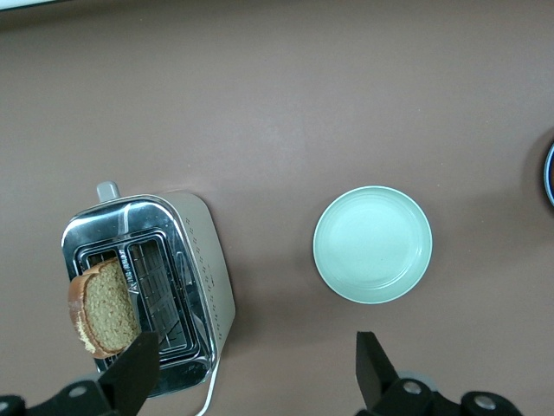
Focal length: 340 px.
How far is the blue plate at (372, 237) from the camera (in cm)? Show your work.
Actual span ≈ 19.8 cm
Edge pixels: (313, 245), (431, 245)
Apparent span = 431 − 313 = 118 px
Distance = focal length × actual span / apparent span = 340 × 19.8 / 118 = 57.1 cm
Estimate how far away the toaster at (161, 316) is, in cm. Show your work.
Actual span ≈ 24.6 cm
Edge pixels: (124, 197), (184, 388)
Apparent span = √((184 − 124)² + (388 − 197)²) = 200 px
Distance = focal length × actual span / apparent span = 340 × 24.6 / 200 = 41.8 cm
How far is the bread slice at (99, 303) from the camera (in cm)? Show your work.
Actual span ≈ 10.2 cm
Edge pixels: (88, 269), (116, 353)
Apparent span = √((116 − 88)² + (353 − 269)²) = 89 px
Distance = focal length × actual span / apparent span = 340 × 10.2 / 89 = 39.0 cm
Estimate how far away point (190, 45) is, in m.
0.556
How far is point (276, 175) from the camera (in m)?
0.571
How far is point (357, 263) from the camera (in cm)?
57.6
